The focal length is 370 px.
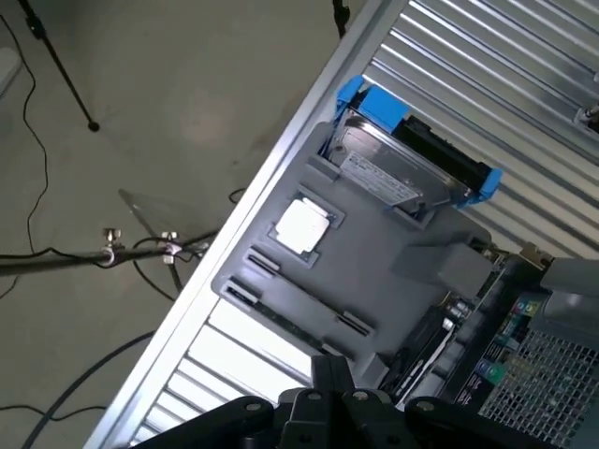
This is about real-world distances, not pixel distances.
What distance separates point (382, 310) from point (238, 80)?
1.105 metres

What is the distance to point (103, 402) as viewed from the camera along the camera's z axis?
46.48 inches

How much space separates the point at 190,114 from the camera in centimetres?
124.8

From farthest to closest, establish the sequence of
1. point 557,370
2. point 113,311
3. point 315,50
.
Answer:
point 315,50 → point 113,311 → point 557,370

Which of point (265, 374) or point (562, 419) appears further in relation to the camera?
point (265, 374)

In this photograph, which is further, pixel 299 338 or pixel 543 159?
pixel 543 159

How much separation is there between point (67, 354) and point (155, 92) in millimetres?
917

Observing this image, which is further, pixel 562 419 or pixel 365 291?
pixel 365 291

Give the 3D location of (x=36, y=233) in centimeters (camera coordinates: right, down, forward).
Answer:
(-86.3, 1.5, 120.1)

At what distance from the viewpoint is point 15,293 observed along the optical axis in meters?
1.191

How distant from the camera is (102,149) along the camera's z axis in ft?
4.026

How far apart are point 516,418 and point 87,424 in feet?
4.351

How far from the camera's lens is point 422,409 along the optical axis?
9.9 centimetres

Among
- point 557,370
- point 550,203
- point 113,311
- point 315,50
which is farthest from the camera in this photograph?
point 315,50

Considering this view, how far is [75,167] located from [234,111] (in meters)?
0.563

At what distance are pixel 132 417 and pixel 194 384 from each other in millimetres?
69

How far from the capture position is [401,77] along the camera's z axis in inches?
15.52

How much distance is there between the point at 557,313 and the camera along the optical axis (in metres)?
0.311

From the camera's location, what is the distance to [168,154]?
4.054 feet

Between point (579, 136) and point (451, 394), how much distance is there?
30.4cm

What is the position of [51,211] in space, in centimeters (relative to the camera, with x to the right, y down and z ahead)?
(-82.0, -5.6, 120.7)

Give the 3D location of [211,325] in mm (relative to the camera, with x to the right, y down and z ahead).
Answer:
(-90, 100, 377)

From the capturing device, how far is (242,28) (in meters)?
1.272
